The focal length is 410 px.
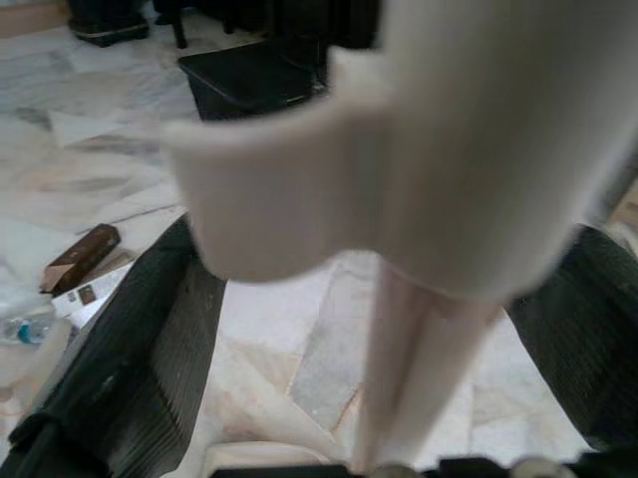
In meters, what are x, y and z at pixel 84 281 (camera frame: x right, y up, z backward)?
(-0.489, -0.103, -0.842)

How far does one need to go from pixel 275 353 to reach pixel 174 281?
74.2 centimetres

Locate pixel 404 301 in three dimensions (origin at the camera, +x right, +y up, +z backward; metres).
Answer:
(0.015, -0.012, -0.069)

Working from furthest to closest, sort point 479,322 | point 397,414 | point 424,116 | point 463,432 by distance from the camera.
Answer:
point 463,432, point 397,414, point 479,322, point 424,116

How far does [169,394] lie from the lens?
6.0 centimetres

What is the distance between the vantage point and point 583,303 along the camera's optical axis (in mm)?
64

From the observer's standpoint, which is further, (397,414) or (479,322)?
(397,414)

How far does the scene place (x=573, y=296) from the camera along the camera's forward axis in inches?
2.60

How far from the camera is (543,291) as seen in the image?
74mm

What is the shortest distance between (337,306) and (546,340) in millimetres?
779

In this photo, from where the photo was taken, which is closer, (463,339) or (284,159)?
(284,159)

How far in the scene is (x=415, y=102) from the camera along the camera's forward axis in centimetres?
5.0

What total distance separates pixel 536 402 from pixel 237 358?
21.61 inches

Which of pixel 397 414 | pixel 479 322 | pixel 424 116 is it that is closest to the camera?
pixel 424 116

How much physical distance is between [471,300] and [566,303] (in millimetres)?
18

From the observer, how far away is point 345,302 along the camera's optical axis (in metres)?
0.85

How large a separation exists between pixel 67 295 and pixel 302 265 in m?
0.89

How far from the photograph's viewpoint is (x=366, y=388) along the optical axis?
0.10 meters

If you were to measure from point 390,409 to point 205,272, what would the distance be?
61 millimetres

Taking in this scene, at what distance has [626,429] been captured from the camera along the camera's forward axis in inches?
2.41

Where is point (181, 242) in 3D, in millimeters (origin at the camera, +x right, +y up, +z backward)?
(-24, -2, -71)

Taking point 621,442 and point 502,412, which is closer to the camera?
point 621,442

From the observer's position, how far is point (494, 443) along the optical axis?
666 mm
